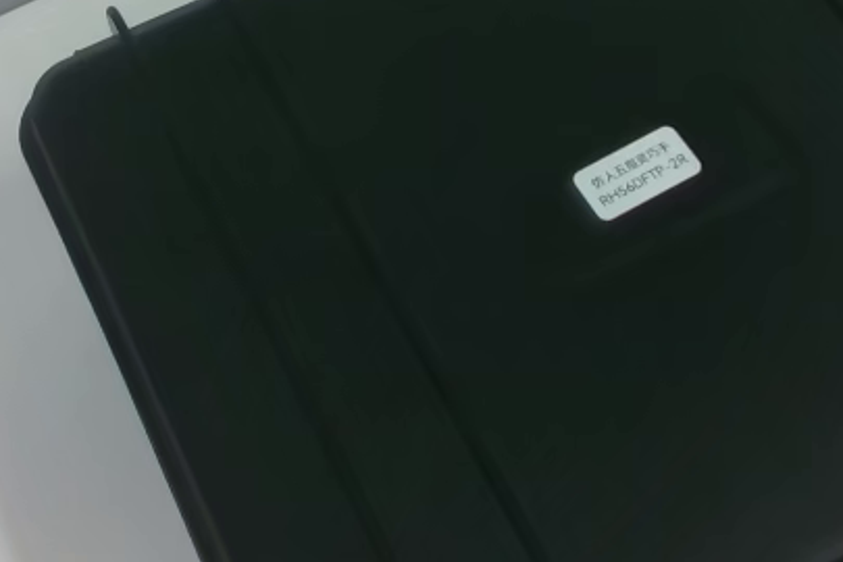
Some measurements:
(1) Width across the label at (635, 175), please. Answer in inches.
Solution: 0.6 inches.
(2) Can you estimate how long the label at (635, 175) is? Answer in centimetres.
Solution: 3.0 centimetres.
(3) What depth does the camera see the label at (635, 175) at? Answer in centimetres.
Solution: 32.0 centimetres.
